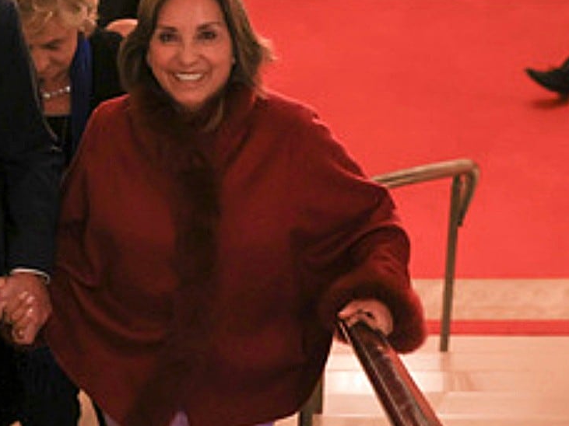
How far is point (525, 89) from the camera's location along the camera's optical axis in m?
9.06

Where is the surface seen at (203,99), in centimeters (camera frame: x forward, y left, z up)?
(285, 17, 23)

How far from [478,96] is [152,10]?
247 inches

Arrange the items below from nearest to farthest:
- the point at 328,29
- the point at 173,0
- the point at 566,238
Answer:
the point at 173,0 < the point at 566,238 < the point at 328,29

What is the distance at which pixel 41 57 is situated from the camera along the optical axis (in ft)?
11.1

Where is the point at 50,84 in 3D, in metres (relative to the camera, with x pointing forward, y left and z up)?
(3.47, 0.59, 0.33)

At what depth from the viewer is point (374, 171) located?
25.9ft

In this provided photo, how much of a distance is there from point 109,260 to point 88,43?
0.78 metres

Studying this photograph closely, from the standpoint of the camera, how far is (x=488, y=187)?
778cm

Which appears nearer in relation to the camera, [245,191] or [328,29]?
[245,191]

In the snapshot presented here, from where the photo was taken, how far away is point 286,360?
9.78 feet

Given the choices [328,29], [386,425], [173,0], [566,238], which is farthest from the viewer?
[328,29]

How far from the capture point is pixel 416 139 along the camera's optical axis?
8.30m

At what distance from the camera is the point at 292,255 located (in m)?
2.93

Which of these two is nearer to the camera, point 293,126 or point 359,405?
point 293,126

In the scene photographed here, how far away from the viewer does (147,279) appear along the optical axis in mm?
2918

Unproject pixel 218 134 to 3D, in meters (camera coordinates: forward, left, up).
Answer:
(2.86, 0.14, 0.16)

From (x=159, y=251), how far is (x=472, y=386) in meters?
2.96

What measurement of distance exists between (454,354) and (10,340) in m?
3.40

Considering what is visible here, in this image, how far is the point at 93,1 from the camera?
11.2 ft

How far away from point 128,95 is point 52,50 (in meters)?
0.54

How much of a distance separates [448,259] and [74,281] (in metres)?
2.77

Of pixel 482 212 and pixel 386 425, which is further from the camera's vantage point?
pixel 482 212
